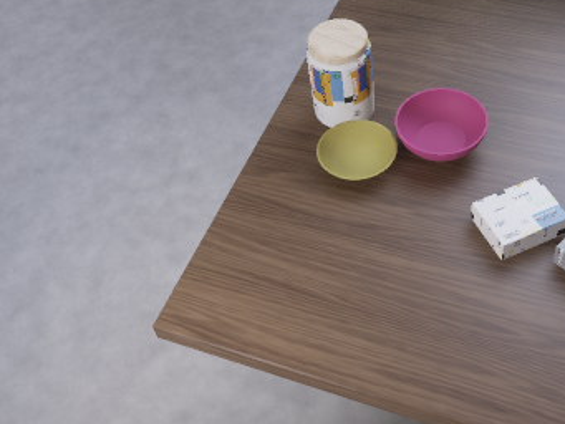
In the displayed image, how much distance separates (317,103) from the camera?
1.101 metres

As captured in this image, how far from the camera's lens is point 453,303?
0.930m

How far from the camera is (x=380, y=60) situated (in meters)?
1.196

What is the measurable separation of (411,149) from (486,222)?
14.4 cm

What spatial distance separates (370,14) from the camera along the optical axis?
1.265 m

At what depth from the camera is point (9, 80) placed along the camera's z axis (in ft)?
8.821

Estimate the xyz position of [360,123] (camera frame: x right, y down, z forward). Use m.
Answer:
(0.106, -0.120, 1.095)

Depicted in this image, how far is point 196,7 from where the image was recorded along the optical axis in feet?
9.193

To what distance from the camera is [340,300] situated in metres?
0.953

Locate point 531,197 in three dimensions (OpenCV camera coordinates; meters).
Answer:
(0.300, -0.017, 0.968)

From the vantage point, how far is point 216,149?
2.373m

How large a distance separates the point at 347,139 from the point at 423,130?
105mm

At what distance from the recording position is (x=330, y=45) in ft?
3.378

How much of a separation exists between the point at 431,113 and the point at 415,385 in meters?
0.396

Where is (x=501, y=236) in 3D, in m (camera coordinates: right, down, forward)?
(0.255, 0.028, 0.940)
